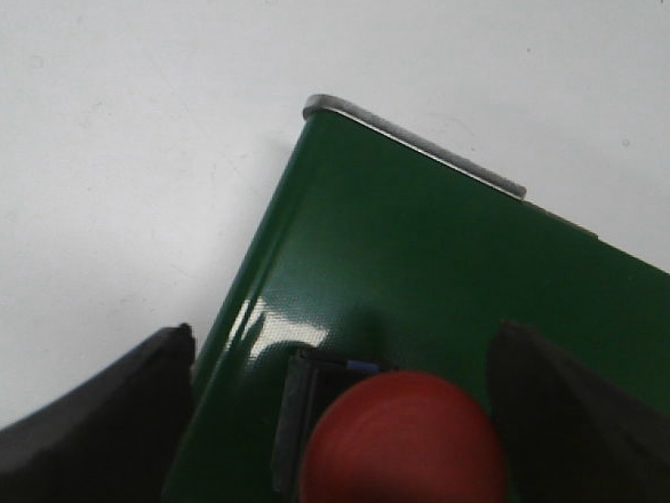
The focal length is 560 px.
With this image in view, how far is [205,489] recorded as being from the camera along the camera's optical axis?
16.5 cm

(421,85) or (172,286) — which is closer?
(172,286)

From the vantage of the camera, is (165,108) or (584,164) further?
(584,164)

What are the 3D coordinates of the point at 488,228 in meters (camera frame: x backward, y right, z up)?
(-0.193, 0.053, 0.008)

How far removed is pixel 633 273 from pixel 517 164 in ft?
0.305

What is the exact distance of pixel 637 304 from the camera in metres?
0.201

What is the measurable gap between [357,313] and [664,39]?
0.841 feet

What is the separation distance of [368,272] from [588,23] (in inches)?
8.40

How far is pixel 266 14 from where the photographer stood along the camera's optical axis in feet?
0.854

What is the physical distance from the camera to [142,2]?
0.248 metres

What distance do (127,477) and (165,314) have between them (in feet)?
0.483

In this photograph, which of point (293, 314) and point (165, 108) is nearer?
point (293, 314)

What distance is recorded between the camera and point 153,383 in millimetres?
103

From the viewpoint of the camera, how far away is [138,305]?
233mm

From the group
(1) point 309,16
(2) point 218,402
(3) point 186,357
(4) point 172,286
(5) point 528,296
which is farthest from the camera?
(1) point 309,16

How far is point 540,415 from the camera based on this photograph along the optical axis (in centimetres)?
9.8

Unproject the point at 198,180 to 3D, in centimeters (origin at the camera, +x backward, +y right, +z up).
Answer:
(-24.4, -5.9, 3.1)

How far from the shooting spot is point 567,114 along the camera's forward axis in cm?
28.7

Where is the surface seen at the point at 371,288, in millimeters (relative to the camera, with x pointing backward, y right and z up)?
(-181, 12, -12)

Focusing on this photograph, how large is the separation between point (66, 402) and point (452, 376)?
0.126 m

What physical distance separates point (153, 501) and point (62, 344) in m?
0.143

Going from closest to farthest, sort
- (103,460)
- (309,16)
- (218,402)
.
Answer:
(103,460) < (218,402) < (309,16)

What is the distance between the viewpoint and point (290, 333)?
0.175 m
